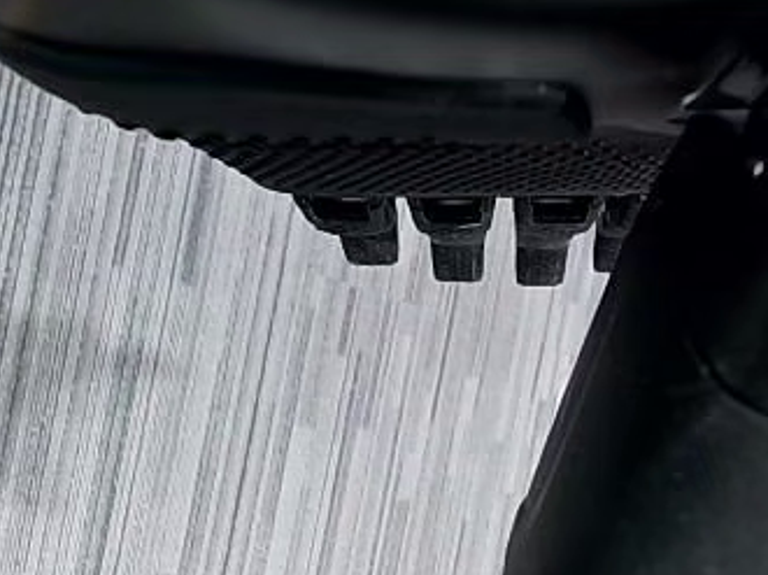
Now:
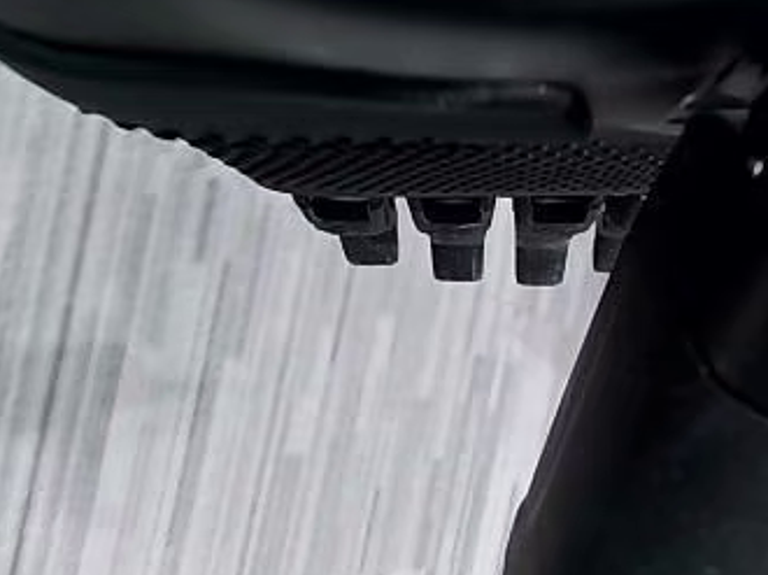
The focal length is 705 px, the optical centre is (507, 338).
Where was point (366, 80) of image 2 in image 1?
on the gripper
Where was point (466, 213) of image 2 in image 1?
on the gripper
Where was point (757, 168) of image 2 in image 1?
on the gripper
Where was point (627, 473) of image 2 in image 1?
on the gripper
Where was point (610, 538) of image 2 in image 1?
on the gripper
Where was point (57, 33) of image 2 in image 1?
on the gripper
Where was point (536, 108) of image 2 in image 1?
on the gripper
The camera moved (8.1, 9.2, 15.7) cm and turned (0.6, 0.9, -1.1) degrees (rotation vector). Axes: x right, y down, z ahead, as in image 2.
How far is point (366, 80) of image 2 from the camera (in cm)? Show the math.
Same point in image 1: it moves with the camera, so can't triangulate
Depth by eye ≈ 6.9 cm
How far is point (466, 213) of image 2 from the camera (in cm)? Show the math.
Same point in image 1: it moves with the camera, so can't triangulate
Depth by eye ≈ 15.0 cm
